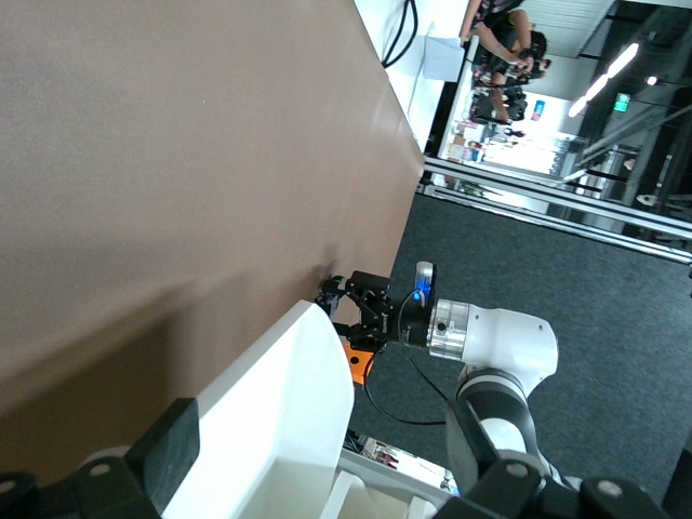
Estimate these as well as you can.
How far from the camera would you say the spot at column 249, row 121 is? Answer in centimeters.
33.5 cm.
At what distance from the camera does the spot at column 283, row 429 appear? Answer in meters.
0.368 m.
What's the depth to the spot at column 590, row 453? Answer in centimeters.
178.1 cm.
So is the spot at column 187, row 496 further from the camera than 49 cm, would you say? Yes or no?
No.
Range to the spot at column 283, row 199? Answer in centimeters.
44.3 cm.
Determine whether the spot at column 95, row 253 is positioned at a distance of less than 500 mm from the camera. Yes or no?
Yes.
